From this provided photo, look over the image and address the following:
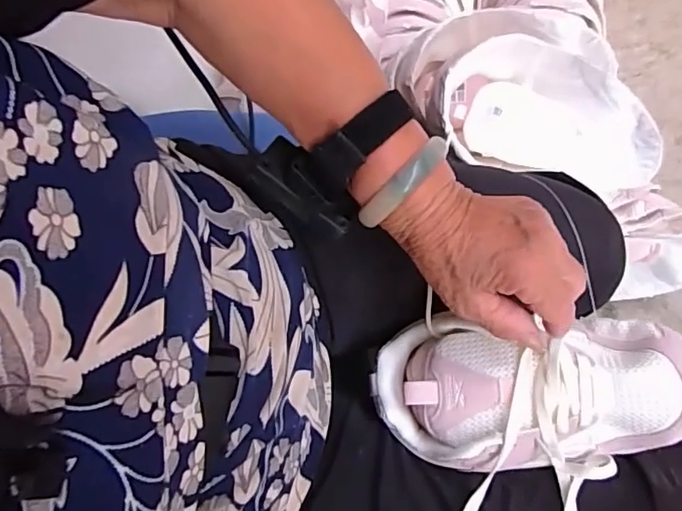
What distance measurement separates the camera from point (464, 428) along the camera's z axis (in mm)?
358

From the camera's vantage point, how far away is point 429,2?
74.7 centimetres

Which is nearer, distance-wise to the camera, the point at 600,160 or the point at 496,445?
the point at 496,445

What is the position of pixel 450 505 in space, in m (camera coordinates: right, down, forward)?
(0.075, 0.171, 0.370)

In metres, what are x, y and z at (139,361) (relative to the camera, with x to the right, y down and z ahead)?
(-0.079, 0.042, 0.224)

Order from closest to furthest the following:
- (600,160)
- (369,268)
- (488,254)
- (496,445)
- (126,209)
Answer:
(126,209) → (488,254) → (496,445) → (369,268) → (600,160)

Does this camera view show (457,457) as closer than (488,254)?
No

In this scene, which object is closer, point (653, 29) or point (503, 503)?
point (503, 503)

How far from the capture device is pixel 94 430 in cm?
22.0

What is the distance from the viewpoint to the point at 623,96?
1.629 ft

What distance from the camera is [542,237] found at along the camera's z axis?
0.292 meters

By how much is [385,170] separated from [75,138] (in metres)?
0.148

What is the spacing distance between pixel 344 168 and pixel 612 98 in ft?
1.112

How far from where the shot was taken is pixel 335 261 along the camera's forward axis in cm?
40.5

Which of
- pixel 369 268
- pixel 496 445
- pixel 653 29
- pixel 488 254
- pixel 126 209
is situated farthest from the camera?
pixel 653 29

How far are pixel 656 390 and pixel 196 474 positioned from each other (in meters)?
0.277

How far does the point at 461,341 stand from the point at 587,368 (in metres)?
0.084

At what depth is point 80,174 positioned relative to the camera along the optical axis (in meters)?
0.215

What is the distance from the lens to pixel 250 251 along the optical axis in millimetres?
340

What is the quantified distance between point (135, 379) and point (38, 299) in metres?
0.047

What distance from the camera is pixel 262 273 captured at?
1.122ft

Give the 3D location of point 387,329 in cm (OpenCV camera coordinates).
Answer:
(3.7, 5.8, 42.4)

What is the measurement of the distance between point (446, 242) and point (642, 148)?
32.9 centimetres
